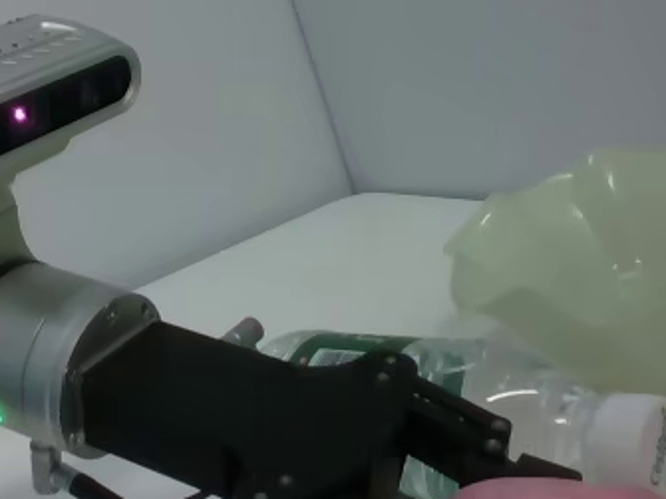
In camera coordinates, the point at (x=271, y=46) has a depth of 940 millimetres.
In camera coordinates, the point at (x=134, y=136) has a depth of 898 millimetres.
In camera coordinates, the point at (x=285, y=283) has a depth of 797 millimetres.
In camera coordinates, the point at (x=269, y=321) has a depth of 728 millimetres.
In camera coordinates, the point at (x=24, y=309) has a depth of 391 millimetres.
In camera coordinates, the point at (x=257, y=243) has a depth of 921 millimetres.
